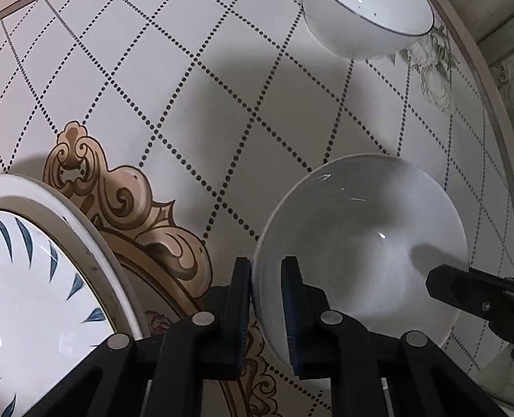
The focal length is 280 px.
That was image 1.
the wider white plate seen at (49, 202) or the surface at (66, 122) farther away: the surface at (66, 122)
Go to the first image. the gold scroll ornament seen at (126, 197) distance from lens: 0.165 m
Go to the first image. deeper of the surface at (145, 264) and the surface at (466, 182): the surface at (466, 182)
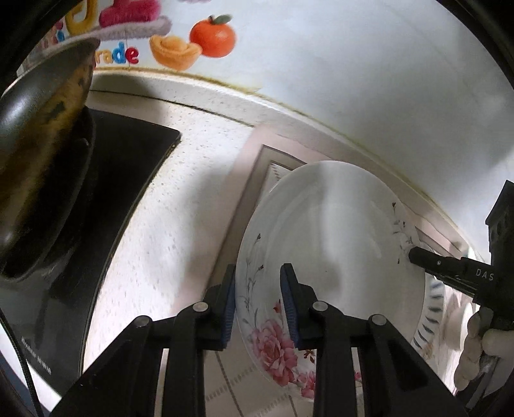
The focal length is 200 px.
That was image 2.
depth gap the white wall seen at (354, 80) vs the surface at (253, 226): 0.061 m
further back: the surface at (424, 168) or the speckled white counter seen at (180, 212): the surface at (424, 168)
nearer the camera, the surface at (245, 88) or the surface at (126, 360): the surface at (126, 360)
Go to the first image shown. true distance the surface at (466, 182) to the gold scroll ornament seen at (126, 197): 0.282 m
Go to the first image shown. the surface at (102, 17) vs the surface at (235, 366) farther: the surface at (102, 17)
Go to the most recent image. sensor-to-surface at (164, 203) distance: 0.202 m
